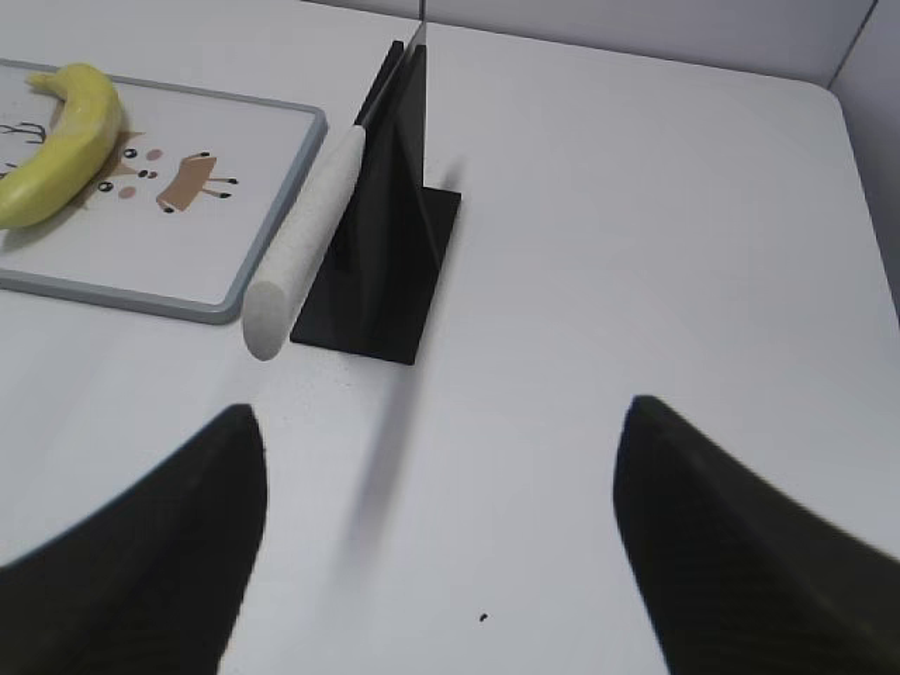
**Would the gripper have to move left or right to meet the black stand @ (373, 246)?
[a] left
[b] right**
a

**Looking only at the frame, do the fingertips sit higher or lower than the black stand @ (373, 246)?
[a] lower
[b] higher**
a

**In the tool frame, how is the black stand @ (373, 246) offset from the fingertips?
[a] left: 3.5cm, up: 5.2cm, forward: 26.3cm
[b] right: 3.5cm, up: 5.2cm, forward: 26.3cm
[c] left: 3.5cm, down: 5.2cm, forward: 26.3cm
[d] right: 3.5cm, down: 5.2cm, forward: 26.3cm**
c

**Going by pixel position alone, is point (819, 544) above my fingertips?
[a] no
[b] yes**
a

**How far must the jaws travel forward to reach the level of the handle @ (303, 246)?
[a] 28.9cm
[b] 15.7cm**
b

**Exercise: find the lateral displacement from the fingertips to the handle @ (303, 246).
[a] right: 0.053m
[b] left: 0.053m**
b

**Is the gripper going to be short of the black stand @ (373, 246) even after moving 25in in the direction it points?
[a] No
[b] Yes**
a

